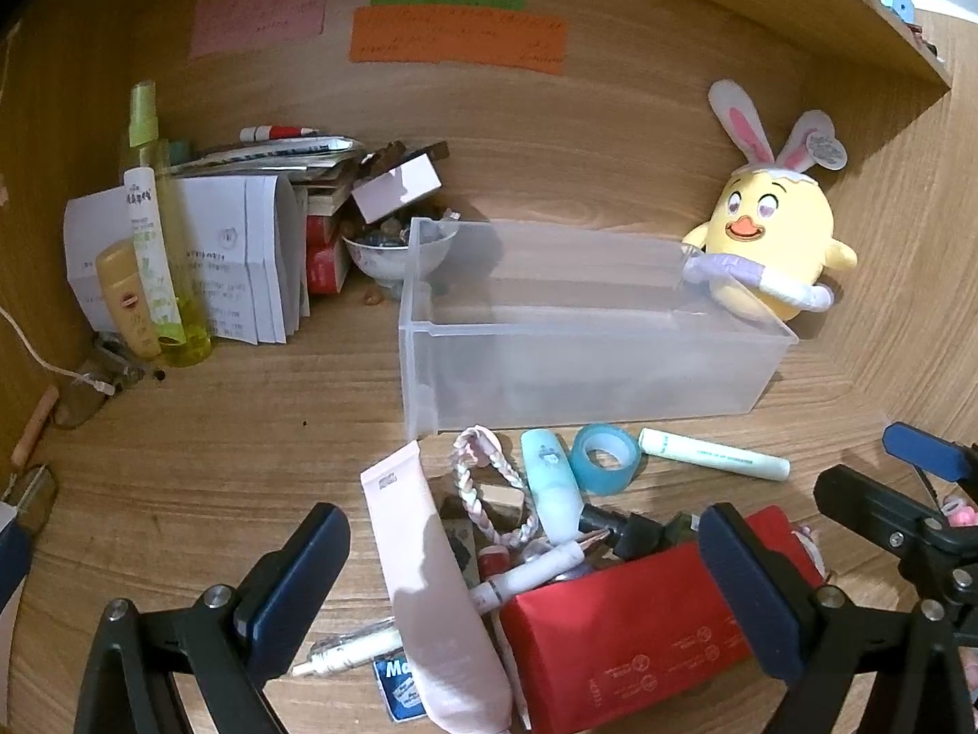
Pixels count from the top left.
Which is the more distant of the blue tape roll and the red pouch located at (614, 641)? Return JSON.
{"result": "blue tape roll"}
Teleop here, how wide is the blue tape roll so I can set the jaws, in centimetres? Return JSON.
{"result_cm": 3.7}
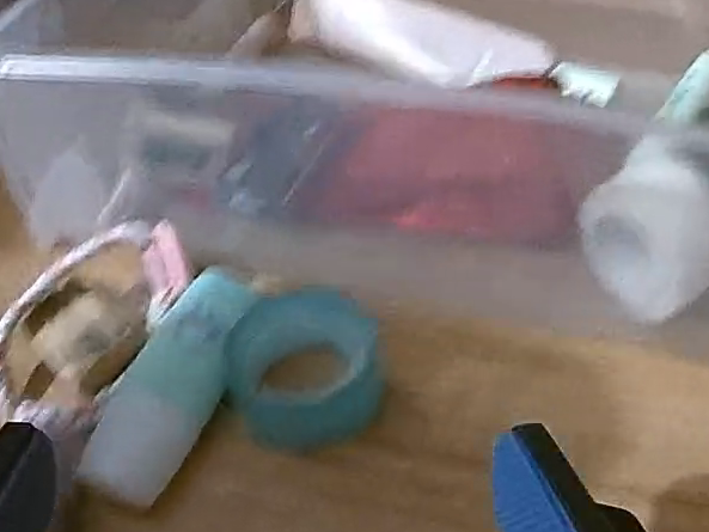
Teleop here, how wide is the teal tape roll so I can set the jaws, in centimetres? Return JSON.
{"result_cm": 3.8}
